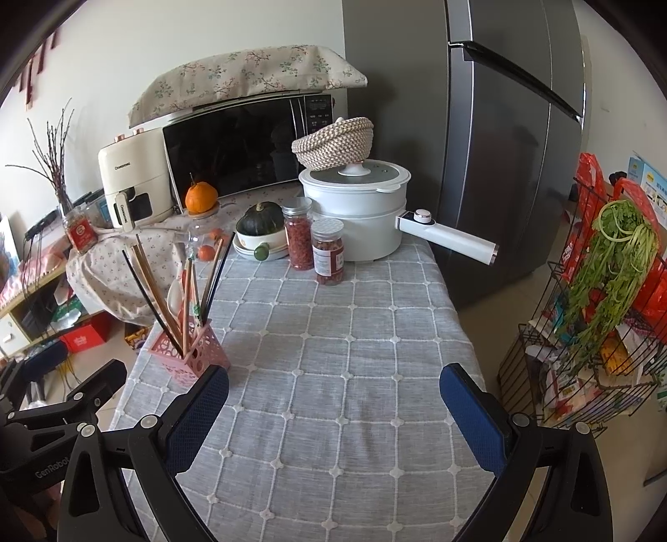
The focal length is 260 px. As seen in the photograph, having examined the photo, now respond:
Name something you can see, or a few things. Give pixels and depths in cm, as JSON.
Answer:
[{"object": "pink perforated utensil holder", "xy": [194, 352], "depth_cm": 28.8}, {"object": "microwave", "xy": [246, 146], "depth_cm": 54.9}, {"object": "white pot", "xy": [359, 209], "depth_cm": 44.8}, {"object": "dark squash", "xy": [261, 221], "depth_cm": 53.3}]

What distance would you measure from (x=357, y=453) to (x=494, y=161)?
0.653m

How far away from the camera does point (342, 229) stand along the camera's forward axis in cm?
43.7

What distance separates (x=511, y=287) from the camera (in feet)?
2.962

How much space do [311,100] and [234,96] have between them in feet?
0.644

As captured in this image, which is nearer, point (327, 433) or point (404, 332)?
point (327, 433)

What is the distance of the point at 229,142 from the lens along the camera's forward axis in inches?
20.58

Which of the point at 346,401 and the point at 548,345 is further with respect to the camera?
the point at 548,345

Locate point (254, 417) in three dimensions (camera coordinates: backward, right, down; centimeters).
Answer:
(-30.6, -10.9, 16.8)

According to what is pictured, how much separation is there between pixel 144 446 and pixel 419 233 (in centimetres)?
50.3

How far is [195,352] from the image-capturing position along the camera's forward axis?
289mm

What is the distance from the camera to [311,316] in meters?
0.443

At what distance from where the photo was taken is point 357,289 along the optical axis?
0.488 meters

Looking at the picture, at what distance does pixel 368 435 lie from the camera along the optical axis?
0.283 meters

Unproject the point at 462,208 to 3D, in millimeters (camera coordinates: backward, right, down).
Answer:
(-521, 294, -196)

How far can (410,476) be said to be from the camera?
0.234m

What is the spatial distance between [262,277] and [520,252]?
0.899m

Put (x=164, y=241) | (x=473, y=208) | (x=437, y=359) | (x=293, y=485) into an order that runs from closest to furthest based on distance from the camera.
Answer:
(x=293, y=485), (x=437, y=359), (x=473, y=208), (x=164, y=241)
